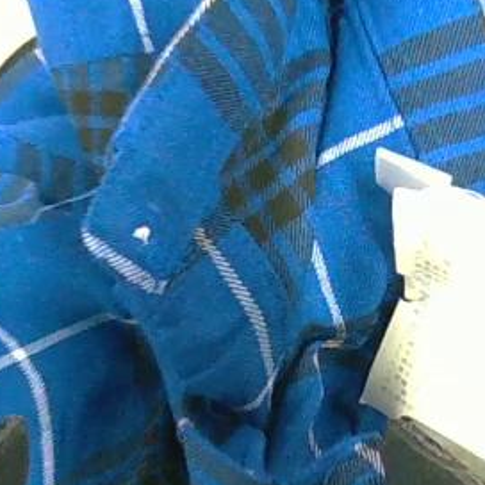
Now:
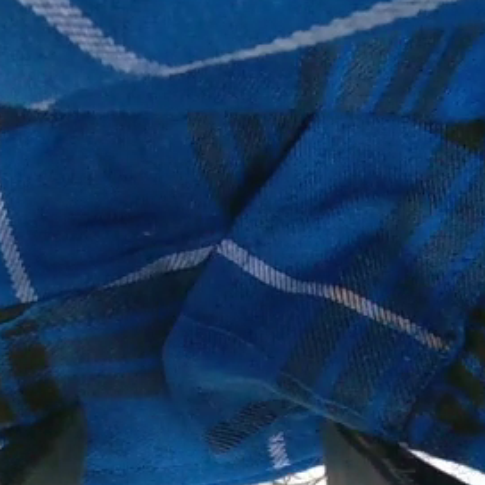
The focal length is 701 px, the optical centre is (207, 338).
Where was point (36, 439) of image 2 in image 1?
on the gripper
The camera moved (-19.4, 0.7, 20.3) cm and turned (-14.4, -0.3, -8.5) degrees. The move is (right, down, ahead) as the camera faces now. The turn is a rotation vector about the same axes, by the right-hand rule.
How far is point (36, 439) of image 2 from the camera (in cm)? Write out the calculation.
Match in image 1: it moves with the camera, so can't triangulate
Depth by eye ≈ 12.6 cm
